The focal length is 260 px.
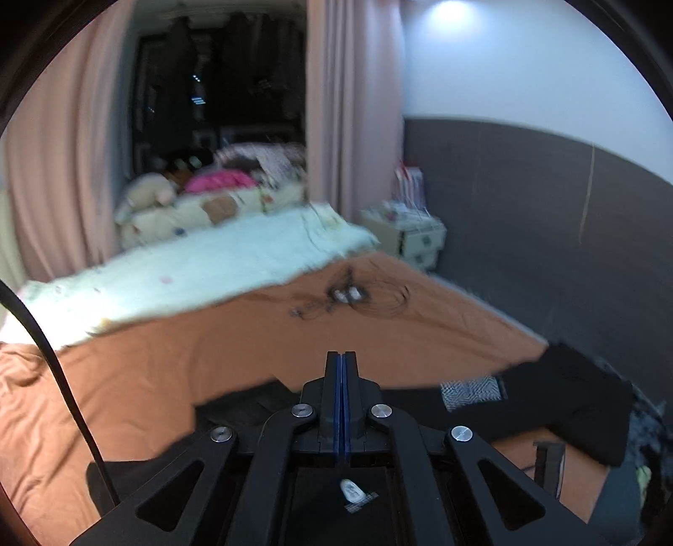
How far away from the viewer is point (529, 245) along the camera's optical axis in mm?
1083

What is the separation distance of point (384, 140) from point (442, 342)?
1.33 metres

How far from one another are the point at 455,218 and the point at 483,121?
0.64 meters

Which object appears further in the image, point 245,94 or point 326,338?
point 245,94

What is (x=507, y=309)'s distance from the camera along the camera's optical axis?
128.0 cm

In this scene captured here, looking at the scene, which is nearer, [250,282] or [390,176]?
[250,282]

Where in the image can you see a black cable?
(55, 370)

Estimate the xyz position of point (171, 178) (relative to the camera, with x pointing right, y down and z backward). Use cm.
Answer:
(-101.6, -67.4, -123.9)

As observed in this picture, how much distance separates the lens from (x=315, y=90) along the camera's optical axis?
1.04 metres

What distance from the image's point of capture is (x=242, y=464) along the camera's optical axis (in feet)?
0.20

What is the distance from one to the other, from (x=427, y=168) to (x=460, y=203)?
1.087 feet

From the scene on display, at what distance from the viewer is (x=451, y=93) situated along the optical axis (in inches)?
45.07

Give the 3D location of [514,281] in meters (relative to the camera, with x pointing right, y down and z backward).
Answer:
(0.989, -0.041, -1.208)

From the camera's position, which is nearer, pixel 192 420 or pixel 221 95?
pixel 192 420

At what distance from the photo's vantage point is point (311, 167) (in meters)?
1.28

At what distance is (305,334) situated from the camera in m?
0.60

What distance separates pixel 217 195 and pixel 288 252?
65.3cm

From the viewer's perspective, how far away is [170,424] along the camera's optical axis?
360 millimetres
